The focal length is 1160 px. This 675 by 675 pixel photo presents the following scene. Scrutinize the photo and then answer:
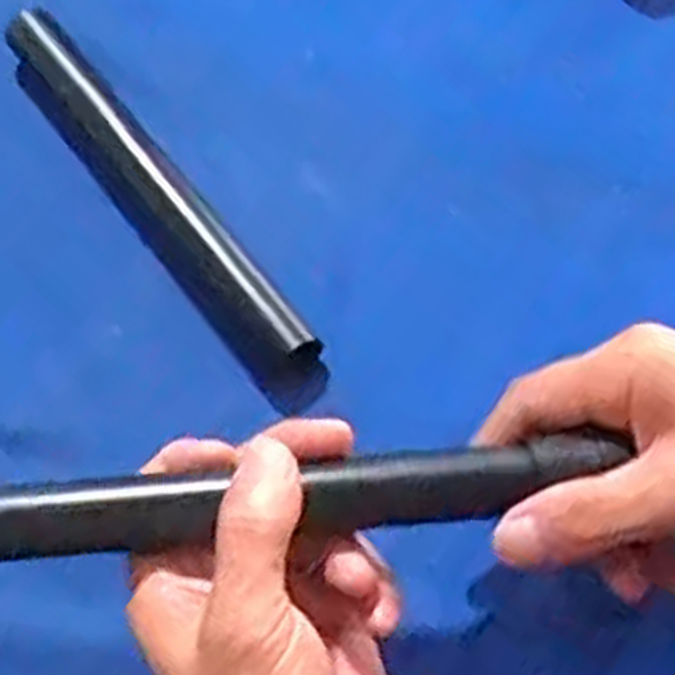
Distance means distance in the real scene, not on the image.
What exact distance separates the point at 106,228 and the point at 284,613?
8.75 inches

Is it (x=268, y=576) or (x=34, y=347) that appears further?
(x=34, y=347)

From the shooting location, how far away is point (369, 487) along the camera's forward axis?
0.383 metres

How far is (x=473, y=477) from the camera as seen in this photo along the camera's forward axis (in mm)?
383

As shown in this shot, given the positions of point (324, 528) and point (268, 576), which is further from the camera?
point (324, 528)

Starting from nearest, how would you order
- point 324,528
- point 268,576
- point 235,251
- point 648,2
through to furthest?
point 268,576 → point 324,528 → point 235,251 → point 648,2

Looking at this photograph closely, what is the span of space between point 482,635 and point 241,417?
13.2 cm

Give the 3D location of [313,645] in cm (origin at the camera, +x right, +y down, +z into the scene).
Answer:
(-0.7, 9.5, 35.5)

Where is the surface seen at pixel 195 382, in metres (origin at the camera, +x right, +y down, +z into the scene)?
(-0.059, 0.019, 0.481)

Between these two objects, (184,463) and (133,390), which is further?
(133,390)

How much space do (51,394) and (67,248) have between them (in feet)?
0.221

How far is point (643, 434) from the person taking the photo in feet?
1.221

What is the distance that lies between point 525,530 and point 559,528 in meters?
0.011

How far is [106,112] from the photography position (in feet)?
1.661

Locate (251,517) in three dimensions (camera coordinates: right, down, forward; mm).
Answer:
(-26, 55, 352)

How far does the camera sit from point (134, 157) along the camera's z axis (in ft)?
1.638

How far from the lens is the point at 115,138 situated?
0.503 meters

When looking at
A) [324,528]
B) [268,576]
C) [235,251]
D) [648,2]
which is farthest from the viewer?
[648,2]

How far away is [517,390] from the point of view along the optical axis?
0.392m

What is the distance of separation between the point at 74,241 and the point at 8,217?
0.037 meters

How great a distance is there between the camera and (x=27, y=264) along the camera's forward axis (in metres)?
0.514

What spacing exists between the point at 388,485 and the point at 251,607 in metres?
0.066

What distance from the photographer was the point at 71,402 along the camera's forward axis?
0.488m
